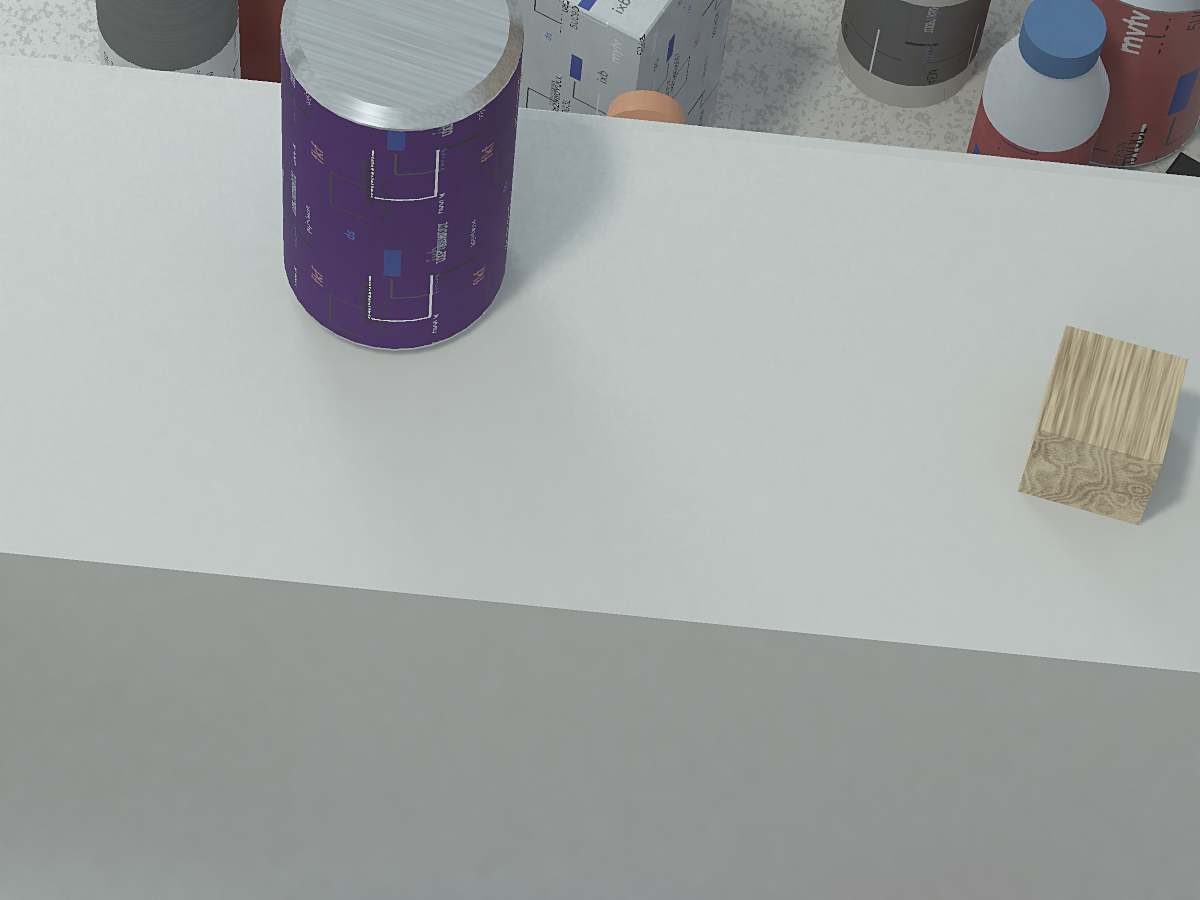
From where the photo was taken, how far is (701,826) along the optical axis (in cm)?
121.0

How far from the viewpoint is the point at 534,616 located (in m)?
1.096

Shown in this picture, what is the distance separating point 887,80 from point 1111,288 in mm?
358

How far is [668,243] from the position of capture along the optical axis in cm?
115.4

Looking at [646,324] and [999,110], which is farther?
[999,110]

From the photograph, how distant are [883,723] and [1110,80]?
0.399 m

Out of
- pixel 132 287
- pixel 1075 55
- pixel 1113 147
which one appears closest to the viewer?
pixel 132 287

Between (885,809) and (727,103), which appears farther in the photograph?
(727,103)

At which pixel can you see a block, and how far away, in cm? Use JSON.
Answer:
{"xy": [1103, 425], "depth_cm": 108.9}

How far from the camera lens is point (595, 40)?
1302 millimetres

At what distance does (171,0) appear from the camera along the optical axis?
1.354 meters

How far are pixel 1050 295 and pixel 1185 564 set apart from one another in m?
0.097

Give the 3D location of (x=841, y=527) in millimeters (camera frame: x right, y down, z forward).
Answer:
(70, 22, 1109)

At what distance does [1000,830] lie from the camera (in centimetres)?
119.5

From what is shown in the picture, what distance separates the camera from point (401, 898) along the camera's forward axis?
127.9cm

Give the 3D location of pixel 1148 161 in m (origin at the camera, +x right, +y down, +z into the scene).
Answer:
(0.214, -0.113, 1.498)

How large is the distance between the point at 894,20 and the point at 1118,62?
0.288 feet

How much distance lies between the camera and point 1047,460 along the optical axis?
110.0 cm
